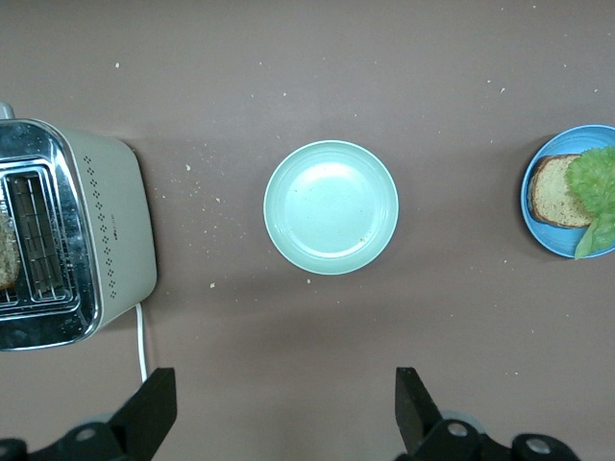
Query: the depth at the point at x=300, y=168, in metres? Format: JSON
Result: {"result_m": 0.55}
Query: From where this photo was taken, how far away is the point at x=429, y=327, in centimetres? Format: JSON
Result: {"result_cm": 60}
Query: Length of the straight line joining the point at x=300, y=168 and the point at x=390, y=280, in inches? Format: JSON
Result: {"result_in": 9}
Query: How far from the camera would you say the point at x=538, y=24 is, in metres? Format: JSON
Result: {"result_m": 0.54}
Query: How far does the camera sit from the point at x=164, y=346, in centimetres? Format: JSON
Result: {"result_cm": 60}
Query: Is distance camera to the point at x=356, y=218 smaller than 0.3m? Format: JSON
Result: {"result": false}
